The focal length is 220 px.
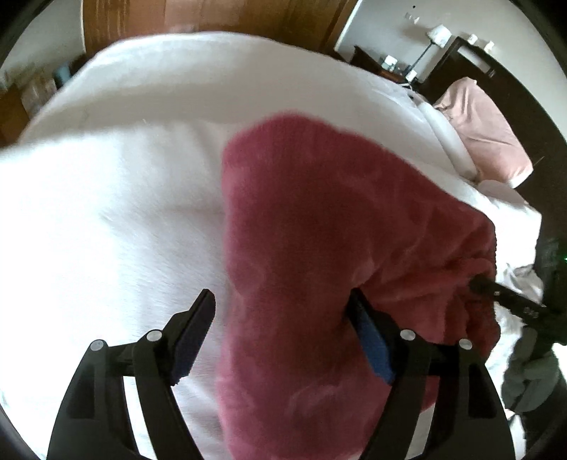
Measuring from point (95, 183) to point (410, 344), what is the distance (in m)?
0.28

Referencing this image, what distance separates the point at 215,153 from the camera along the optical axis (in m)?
0.22

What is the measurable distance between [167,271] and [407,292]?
7.71 inches

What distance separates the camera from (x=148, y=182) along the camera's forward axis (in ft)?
0.61

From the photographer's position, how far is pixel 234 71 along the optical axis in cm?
56.2

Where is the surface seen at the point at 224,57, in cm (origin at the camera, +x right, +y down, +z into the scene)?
(-21.2, -62.7, 59.9)

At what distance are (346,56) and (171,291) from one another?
3108 mm

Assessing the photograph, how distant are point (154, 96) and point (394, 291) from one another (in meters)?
0.63

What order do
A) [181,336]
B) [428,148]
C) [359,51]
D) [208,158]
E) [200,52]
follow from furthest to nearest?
[359,51] > [428,148] > [200,52] > [208,158] > [181,336]

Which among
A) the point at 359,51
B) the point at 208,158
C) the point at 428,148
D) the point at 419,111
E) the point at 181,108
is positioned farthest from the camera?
the point at 359,51

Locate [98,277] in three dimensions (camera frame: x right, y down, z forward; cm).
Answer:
(-16.6, 4.2, 14.3)

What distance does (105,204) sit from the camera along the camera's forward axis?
165 millimetres

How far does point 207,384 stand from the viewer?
134mm

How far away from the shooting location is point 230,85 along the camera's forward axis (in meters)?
0.51

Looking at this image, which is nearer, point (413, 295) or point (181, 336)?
point (181, 336)

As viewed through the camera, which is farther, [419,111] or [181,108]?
[419,111]

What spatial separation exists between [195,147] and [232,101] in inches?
13.91

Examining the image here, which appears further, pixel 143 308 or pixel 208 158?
pixel 208 158

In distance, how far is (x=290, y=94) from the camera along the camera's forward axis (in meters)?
0.57

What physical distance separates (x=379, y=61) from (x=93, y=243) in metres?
1.87

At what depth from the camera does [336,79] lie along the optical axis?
75.2 centimetres

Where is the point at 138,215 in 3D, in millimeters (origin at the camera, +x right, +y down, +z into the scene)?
(-136, -14, 176)

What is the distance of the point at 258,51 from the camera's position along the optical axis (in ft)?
2.28
